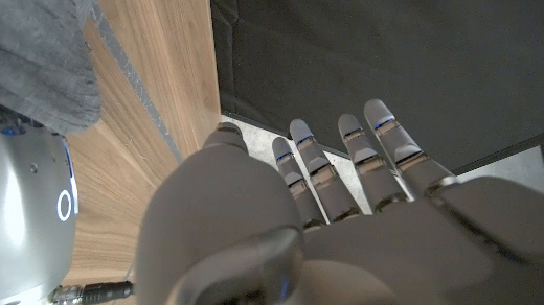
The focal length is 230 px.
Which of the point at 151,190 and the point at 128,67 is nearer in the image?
the point at 128,67

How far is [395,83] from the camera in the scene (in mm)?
496

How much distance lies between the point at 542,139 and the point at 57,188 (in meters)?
0.813

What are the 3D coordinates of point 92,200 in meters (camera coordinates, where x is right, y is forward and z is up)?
(-0.255, 0.343, -0.063)

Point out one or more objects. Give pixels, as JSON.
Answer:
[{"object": "shorts", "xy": [12, 37]}]

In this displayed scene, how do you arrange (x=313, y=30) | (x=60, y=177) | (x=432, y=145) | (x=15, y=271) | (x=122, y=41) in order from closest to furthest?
(x=15, y=271) → (x=60, y=177) → (x=122, y=41) → (x=313, y=30) → (x=432, y=145)

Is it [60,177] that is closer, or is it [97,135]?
[60,177]

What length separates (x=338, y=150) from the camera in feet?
2.612

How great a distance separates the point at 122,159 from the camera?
15.01 inches

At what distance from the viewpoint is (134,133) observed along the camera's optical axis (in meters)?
0.391

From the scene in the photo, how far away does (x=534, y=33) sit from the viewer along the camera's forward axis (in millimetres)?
341

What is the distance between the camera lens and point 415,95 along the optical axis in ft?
1.656

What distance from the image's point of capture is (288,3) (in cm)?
44.4

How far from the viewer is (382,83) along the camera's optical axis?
50.9cm

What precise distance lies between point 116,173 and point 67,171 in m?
0.226

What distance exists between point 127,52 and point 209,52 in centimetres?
28.0

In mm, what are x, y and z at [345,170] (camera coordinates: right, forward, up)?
(296, 904, -69)

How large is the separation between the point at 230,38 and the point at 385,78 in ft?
1.196
